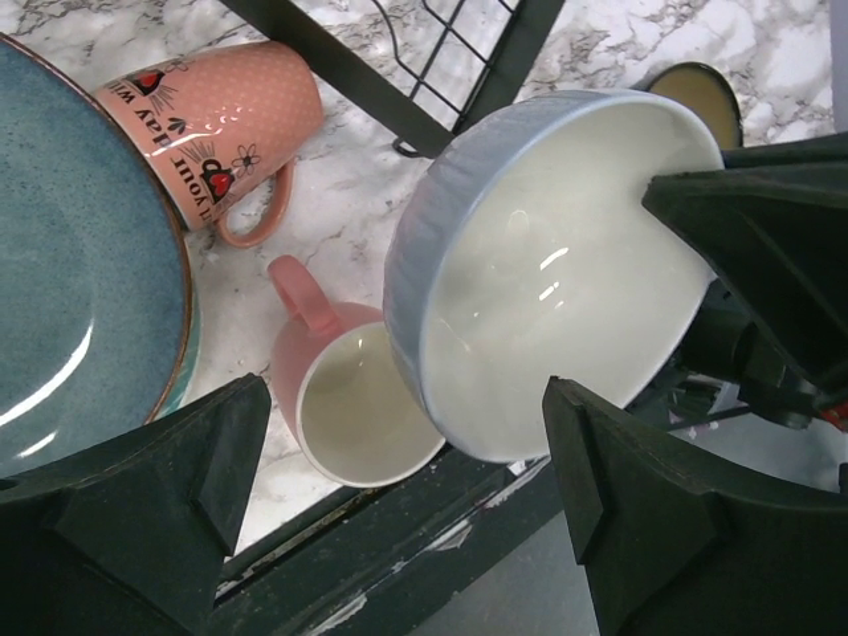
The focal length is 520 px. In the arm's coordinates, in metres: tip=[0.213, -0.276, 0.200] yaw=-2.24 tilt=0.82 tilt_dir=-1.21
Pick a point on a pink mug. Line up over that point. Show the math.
Pink mug: pixel (354, 418)
Going straight down, the gripper lands at: (404, 390)
Error right in the picture: about 0.037 m (measured in the arm's xy plane; from this camera angle, the point appears left of the landing spot)
Error up in the picture: about -0.063 m
Picture right, in the arm's axes = (cos(yaw), sin(yaw)) = (cos(-2.24), sin(-2.24)) = (-0.620, -0.784)
Picture up, in the arm's axes = (-sin(yaw), cos(yaw)) = (0.784, -0.620)
Move = error right * picture right + error up * picture up = 0.037 * (-0.620, -0.784) + (-0.063) * (0.784, -0.620) = (-0.072, 0.010) m
Goal = tip + move = (0.213, -0.276) + (-0.072, 0.010) = (0.141, -0.266) m
Distance to move = sqrt((-0.072)^2 + 0.010^2) = 0.073 m
Lined up before the move (within 0.02 m)? 0.073 >= 0.02, so no
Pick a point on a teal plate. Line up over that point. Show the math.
Teal plate: pixel (96, 284)
Going straight down, the gripper lands at: (404, 390)
Error right in the picture: about -0.082 m
Error up in the picture: about 0.020 m
Picture right, in the arm's axes = (cos(yaw), sin(yaw)) = (cos(-2.24), sin(-2.24)) = (-0.620, -0.784)
Picture up, in the arm's axes = (-sin(yaw), cos(yaw)) = (0.784, -0.620)
Move = error right * picture right + error up * picture up = -0.082 * (-0.620, -0.784) + 0.020 * (0.784, -0.620) = (0.067, 0.052) m
Goal = tip + move = (0.213, -0.276) + (0.067, 0.052) = (0.280, -0.224) m
Distance to move = sqrt(0.067^2 + 0.052^2) = 0.085 m
Lined up before the move (within 0.02 m)? 0.085 >= 0.02, so no
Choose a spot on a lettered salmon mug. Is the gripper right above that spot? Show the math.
Lettered salmon mug: pixel (219, 119)
Going straight down, the gripper lands at: (404, 390)
Error right in the picture: about -0.029 m
Error up in the picture: about 0.091 m
Picture right, in the arm's axes = (cos(yaw), sin(yaw)) = (cos(-2.24), sin(-2.24)) = (-0.620, -0.784)
Picture up, in the arm's axes = (-sin(yaw), cos(yaw)) = (0.784, -0.620)
Move = error right * picture right + error up * picture up = -0.029 * (-0.620, -0.784) + 0.091 * (0.784, -0.620) = (0.089, -0.034) m
Goal = tip + move = (0.213, -0.276) + (0.089, -0.034) = (0.302, -0.310) m
Distance to move = sqrt(0.089^2 + (-0.034)^2) = 0.095 m
Lined up (within 0.02 m)? 0.095 >= 0.02, so no
